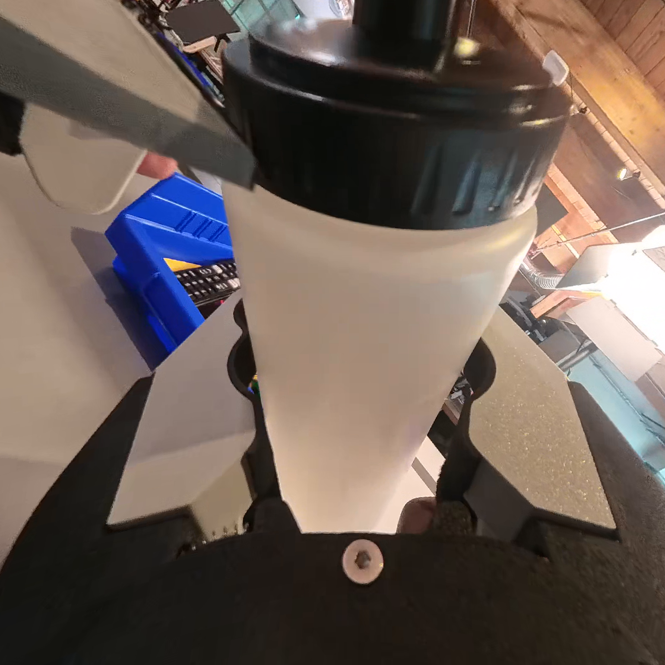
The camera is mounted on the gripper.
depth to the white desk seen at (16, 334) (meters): 0.226
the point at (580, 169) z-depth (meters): 3.735
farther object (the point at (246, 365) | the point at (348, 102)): point at (246, 365)
